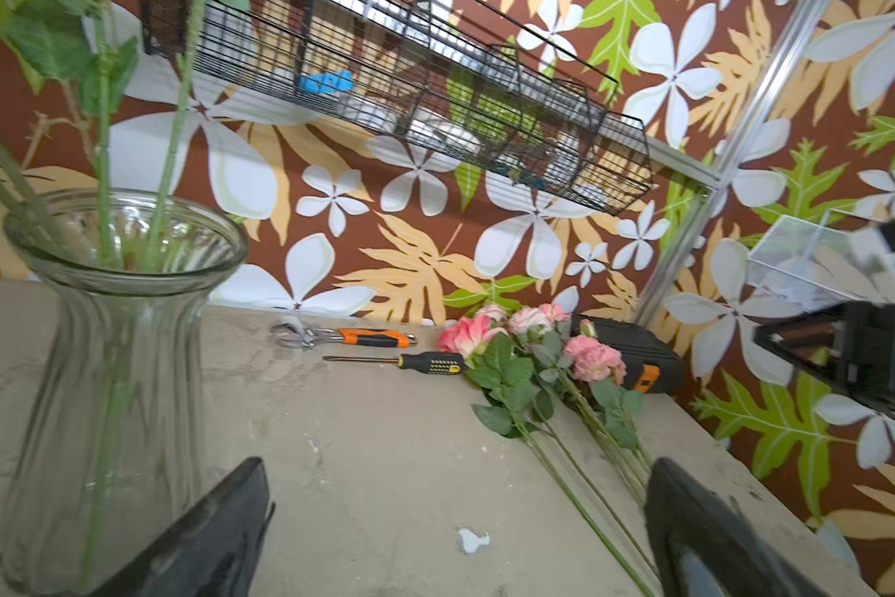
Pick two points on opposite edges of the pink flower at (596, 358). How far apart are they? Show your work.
Real span ~ 7.2 cm
Edge pixels: (572, 356), (622, 362)
Span in the image = sqrt((622 - 572)**2 + (362 - 356)**2) = 50 px
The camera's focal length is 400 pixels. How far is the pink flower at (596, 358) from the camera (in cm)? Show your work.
Distance from the camera = focal length * real span / span in the image = 400 * 7.2 / 50 = 57.6 cm
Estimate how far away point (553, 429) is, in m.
0.554
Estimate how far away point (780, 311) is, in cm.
70.2
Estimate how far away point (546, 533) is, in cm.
40.1
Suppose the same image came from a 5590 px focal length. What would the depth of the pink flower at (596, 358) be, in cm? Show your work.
Distance from the camera = focal length * real span / span in the image = 5590 * 7.2 / 50 = 805.0 cm
